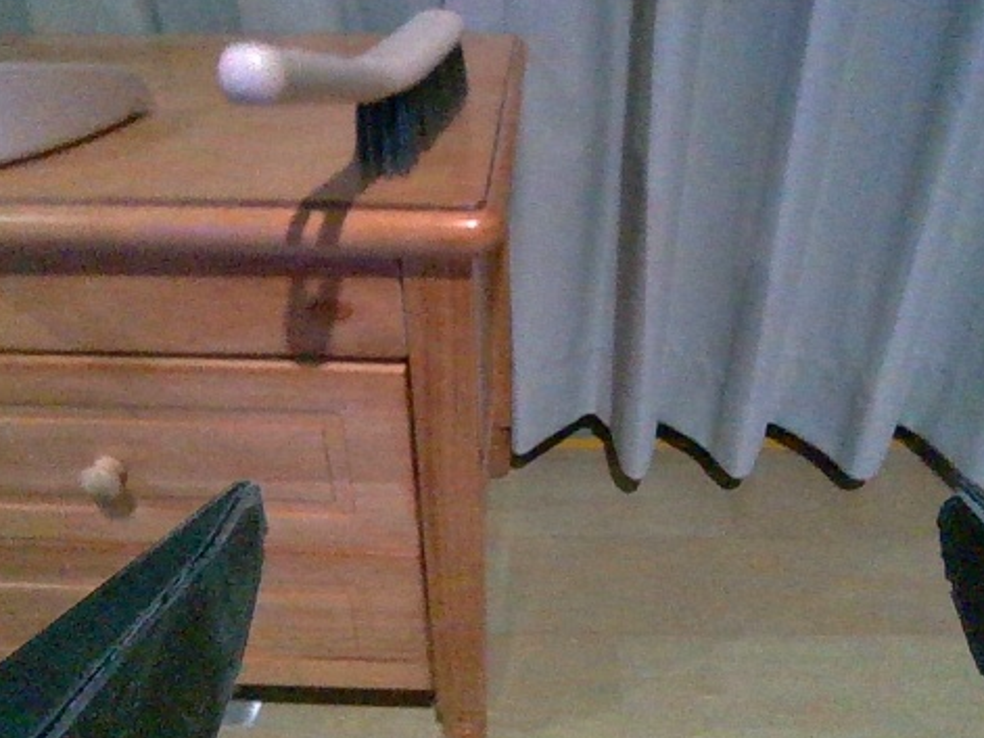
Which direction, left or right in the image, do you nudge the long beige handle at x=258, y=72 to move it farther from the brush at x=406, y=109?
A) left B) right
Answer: A
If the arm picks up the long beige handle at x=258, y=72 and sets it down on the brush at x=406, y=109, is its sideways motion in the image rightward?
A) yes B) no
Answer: A
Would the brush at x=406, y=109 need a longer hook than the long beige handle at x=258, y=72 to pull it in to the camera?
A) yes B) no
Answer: A
